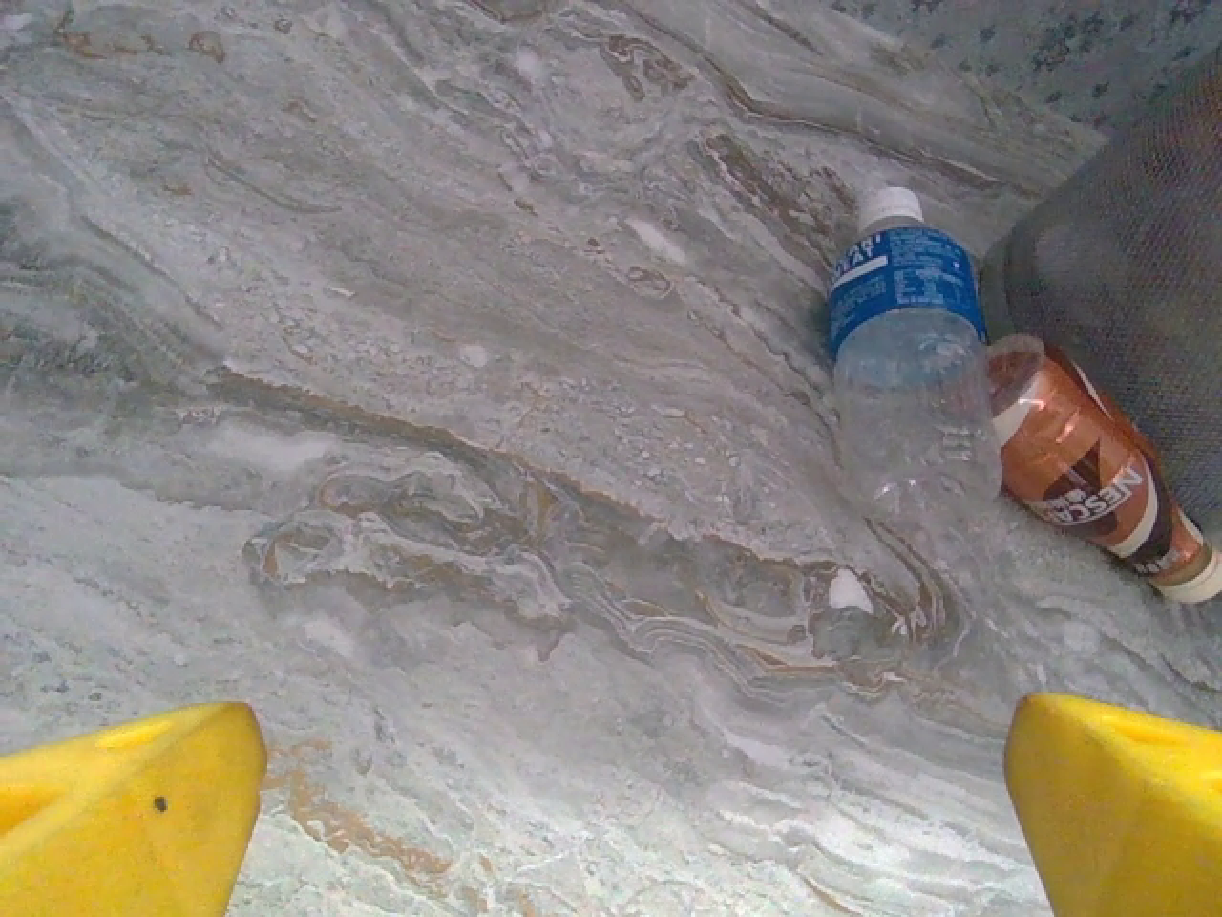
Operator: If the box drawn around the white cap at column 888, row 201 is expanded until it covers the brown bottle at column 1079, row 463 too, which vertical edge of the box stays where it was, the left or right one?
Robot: left
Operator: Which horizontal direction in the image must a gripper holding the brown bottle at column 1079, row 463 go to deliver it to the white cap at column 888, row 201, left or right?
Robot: left
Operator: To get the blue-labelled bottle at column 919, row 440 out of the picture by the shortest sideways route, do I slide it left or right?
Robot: right
